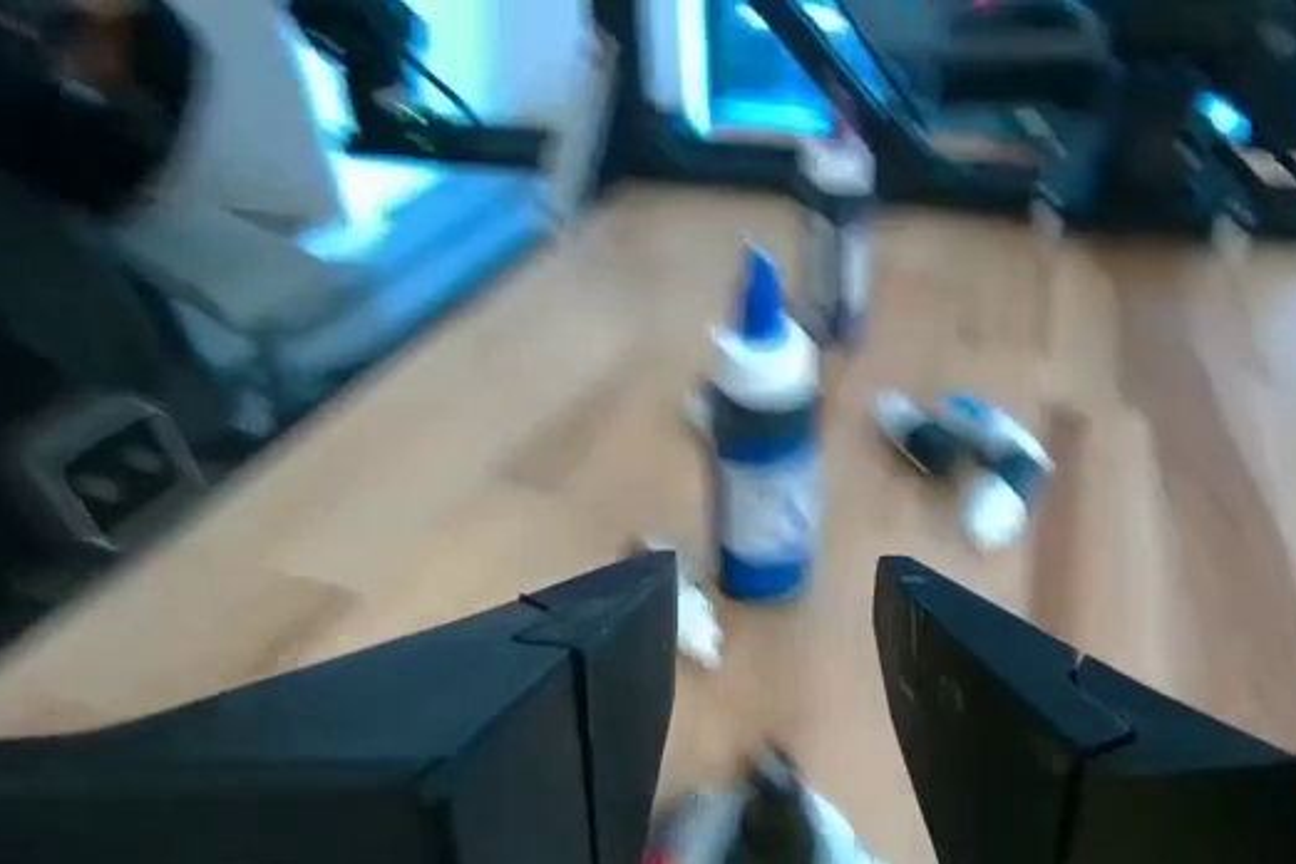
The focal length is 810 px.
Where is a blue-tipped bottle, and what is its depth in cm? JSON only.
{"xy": [765, 460], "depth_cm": 23.6}
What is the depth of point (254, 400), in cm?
37.3
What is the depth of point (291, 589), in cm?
28.5
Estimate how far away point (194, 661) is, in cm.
26.0
